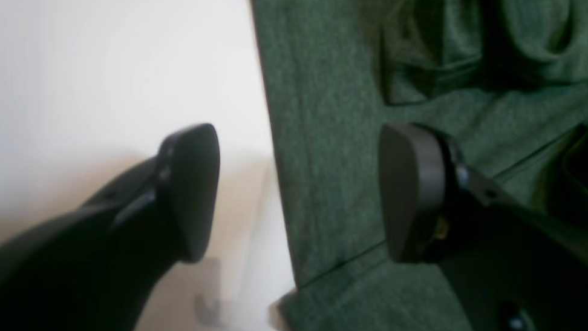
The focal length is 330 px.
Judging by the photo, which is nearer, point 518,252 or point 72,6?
point 518,252

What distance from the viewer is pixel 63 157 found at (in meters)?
0.16

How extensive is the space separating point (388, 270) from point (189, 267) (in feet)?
0.34

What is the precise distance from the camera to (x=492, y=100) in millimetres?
175

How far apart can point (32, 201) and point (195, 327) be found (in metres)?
0.10

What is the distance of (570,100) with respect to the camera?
0.587ft

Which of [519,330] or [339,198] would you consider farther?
[339,198]

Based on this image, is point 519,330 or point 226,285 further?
point 226,285

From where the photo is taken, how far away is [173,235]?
0.277 ft

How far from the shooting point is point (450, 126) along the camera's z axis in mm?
175

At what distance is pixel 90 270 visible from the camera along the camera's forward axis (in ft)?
0.20

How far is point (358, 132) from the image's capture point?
0.560 feet

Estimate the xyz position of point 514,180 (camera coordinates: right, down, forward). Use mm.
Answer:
(126, 8, 182)

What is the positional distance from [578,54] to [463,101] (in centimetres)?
5.6

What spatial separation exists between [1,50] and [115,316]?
0.16m

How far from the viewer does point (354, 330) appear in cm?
17.6

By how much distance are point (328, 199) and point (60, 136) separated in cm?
13.5

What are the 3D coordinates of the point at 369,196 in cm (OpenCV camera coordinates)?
(4.0, 1.6, 17.3)

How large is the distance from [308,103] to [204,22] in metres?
0.07

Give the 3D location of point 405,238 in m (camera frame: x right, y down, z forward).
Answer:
(0.029, 0.019, 0.084)

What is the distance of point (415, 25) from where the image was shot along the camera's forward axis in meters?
0.15
